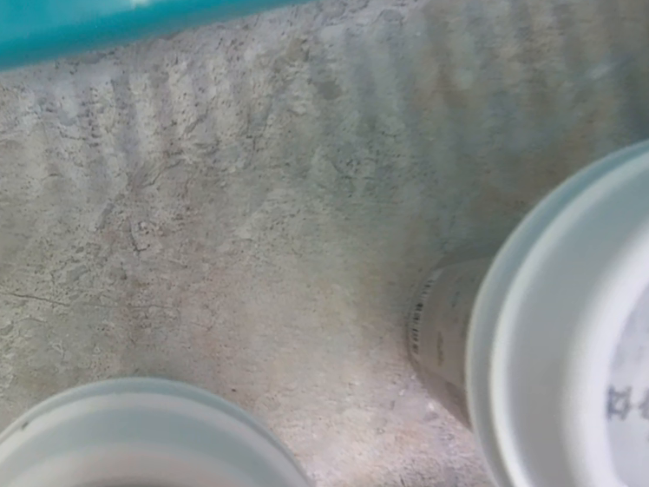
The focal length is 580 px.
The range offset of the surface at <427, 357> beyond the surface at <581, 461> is 5.6 cm.
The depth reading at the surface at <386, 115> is 16.7 cm.
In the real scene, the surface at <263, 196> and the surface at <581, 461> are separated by 9.1 cm, point to point.
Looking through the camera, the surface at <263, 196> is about 15.9 cm away.
